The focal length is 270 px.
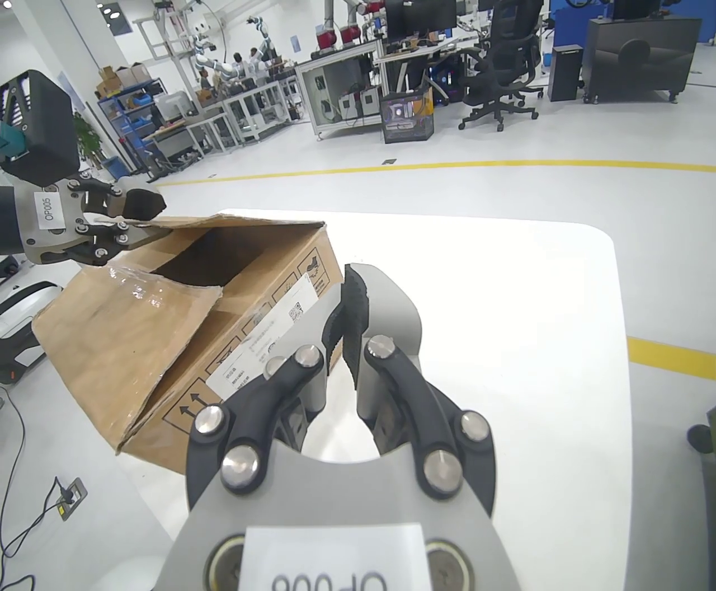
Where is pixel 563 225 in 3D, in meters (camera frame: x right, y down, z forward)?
(0.340, -0.103, 0.407)

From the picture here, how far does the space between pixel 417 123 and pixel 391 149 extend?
369 millimetres

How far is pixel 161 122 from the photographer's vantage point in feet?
15.290

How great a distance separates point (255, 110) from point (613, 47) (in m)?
4.888

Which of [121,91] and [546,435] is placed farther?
[121,91]

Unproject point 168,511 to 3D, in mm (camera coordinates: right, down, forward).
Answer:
(-190, 232, 263)

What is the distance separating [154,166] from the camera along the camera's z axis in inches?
181.77

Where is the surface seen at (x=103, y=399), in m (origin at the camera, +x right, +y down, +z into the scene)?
(-0.172, 0.076, 0.177)

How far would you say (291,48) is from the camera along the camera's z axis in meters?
4.937

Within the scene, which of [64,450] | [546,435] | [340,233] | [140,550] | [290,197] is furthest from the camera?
[290,197]

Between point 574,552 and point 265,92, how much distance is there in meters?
6.037

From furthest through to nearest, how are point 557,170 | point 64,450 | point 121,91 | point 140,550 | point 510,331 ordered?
1. point 121,91
2. point 557,170
3. point 64,450
4. point 140,550
5. point 510,331

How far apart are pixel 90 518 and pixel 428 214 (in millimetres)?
2061

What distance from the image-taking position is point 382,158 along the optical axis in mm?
2546

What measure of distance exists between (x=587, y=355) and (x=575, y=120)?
3.028m

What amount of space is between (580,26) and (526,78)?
121.4cm

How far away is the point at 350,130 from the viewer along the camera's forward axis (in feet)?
11.693

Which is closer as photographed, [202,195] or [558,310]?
[558,310]

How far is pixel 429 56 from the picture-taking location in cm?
270.6

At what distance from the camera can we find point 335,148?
10.342 ft

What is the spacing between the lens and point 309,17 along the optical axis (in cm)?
454.6

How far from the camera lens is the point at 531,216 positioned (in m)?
1.409

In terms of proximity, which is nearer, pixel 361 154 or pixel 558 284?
pixel 558 284
